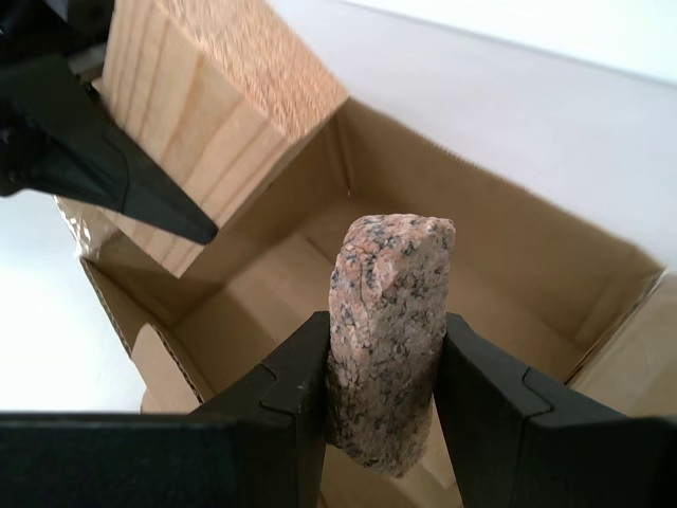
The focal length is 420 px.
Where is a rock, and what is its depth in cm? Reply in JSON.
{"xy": [385, 318], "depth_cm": 7.9}
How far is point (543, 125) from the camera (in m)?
0.39
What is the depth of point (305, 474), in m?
0.07
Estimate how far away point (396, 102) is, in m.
0.45
